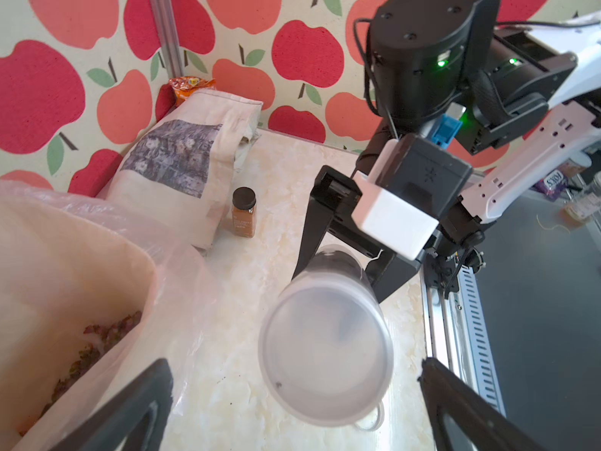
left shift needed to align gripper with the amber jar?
yes

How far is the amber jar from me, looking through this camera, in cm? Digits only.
47.2

